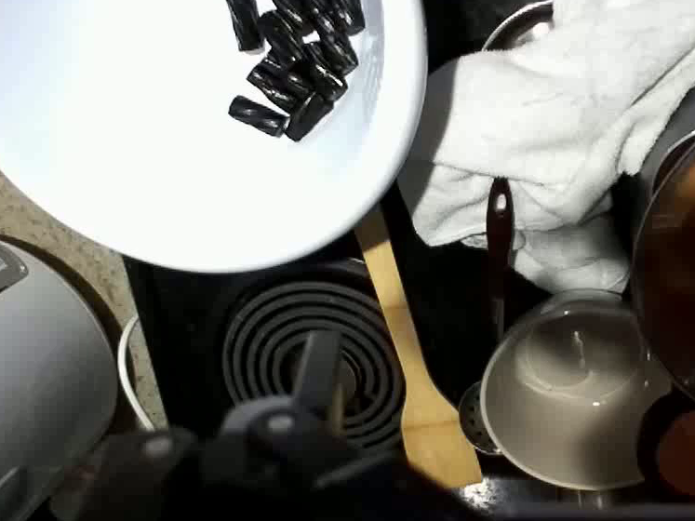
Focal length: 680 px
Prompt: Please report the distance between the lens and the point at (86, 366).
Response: ~652 mm

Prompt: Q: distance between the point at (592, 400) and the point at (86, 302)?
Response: ~475 mm

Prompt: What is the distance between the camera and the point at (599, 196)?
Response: ~412 mm

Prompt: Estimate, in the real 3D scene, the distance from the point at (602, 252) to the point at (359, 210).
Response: ~186 mm

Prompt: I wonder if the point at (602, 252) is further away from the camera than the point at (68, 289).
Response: no

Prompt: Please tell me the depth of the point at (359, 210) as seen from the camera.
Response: ~396 mm

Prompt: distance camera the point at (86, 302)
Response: ~677 mm

